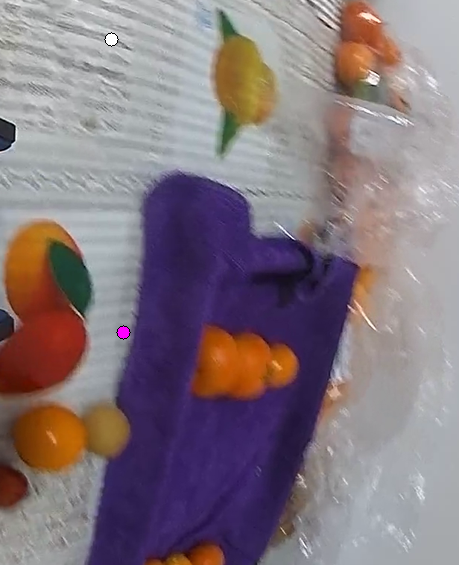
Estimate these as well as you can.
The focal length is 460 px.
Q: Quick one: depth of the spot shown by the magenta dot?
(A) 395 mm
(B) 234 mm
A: B
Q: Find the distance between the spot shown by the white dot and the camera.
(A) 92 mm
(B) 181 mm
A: B
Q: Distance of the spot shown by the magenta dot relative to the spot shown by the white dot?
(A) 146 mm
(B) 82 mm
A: A
